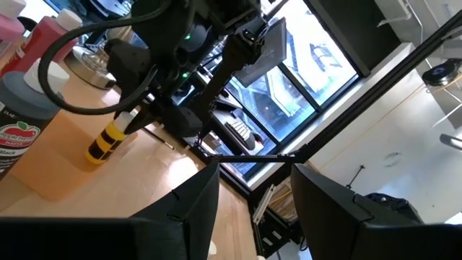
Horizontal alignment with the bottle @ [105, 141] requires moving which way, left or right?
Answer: left
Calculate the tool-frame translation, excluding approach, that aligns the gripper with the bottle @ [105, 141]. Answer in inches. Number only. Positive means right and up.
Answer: -8.5, -3.3
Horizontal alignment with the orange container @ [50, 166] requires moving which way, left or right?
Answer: left
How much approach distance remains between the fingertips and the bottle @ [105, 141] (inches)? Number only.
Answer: 9.7
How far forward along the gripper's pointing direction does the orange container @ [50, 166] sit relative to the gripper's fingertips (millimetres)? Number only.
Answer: 201
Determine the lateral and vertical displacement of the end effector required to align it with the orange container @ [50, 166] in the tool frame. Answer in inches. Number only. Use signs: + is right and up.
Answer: -10.9, -4.1
